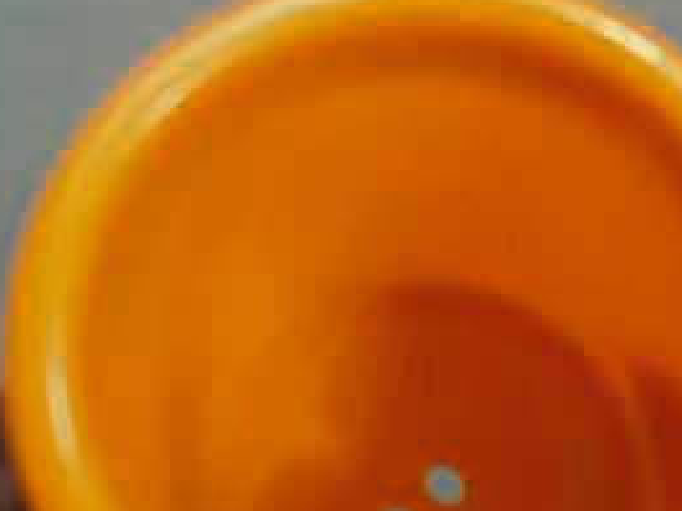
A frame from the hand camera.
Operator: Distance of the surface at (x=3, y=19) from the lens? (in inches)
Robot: Approx. 7.7 inches
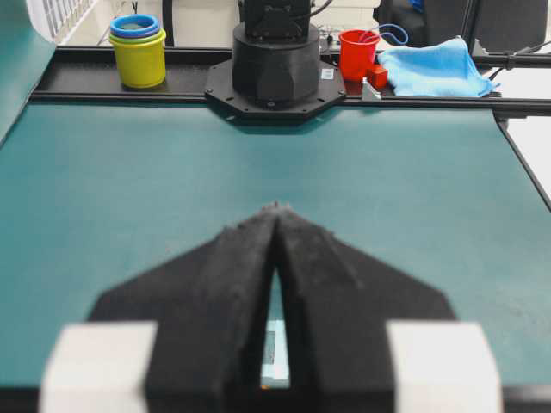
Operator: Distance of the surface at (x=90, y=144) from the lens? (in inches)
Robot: Approx. 23.8 inches
